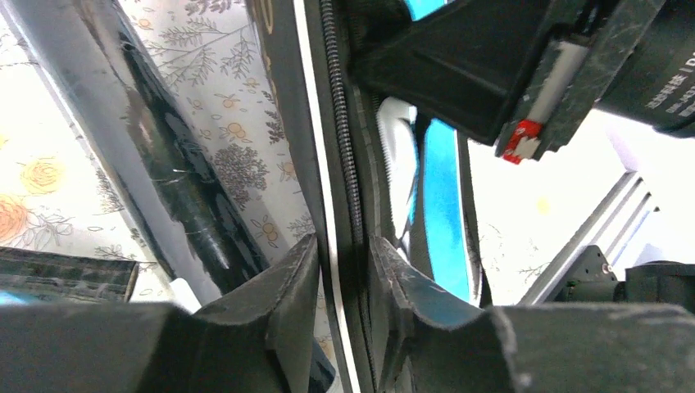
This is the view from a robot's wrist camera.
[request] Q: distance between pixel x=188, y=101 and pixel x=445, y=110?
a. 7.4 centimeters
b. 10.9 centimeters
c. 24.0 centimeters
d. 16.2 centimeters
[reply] c. 24.0 centimeters
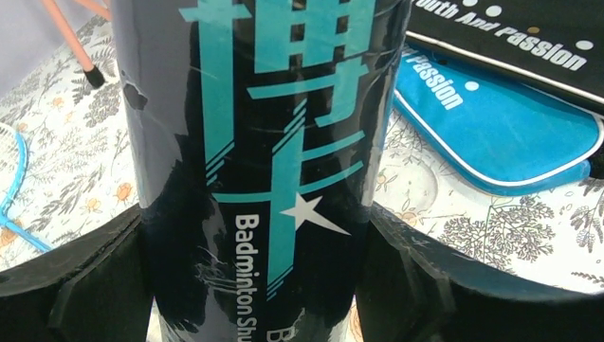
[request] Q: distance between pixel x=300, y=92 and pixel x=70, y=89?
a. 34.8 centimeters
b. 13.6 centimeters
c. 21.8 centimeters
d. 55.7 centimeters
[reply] d. 55.7 centimeters
